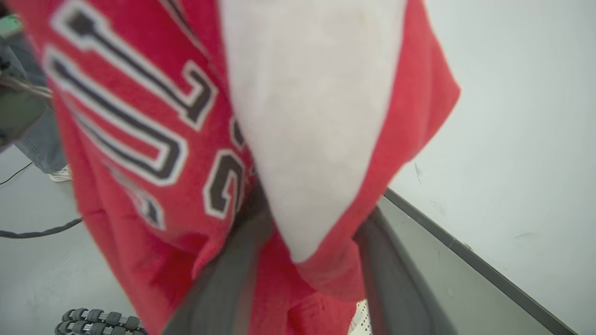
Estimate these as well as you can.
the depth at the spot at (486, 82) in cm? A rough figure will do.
43 centimetres.
